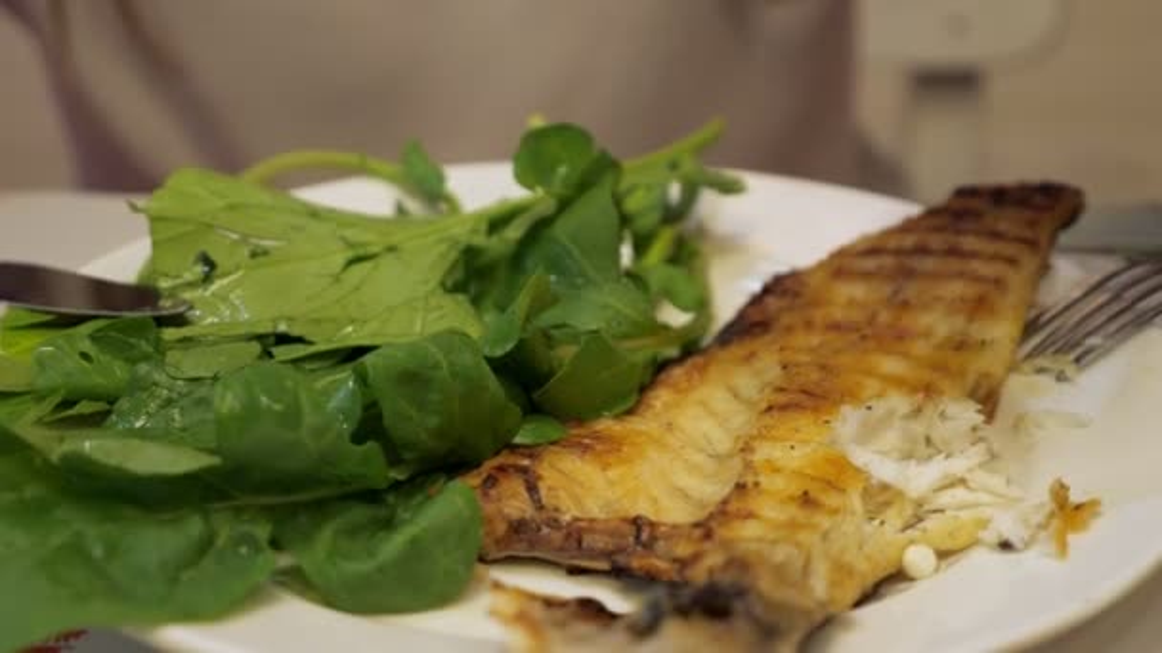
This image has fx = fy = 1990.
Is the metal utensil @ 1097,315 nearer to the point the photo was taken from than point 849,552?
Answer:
no
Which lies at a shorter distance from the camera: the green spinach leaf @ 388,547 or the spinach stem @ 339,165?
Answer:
the green spinach leaf
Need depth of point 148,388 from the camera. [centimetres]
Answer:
45.2 centimetres
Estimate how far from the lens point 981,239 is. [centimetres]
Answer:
52.0 centimetres
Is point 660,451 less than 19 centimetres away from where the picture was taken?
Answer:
no
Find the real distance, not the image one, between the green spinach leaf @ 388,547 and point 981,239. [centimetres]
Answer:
19.5 centimetres
